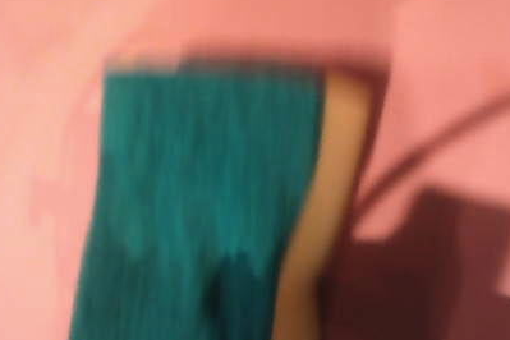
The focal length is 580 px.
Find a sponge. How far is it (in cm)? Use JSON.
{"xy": [194, 302], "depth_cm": 14.9}
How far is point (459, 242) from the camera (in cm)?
13.5
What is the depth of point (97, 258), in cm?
17.2
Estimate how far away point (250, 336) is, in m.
0.14
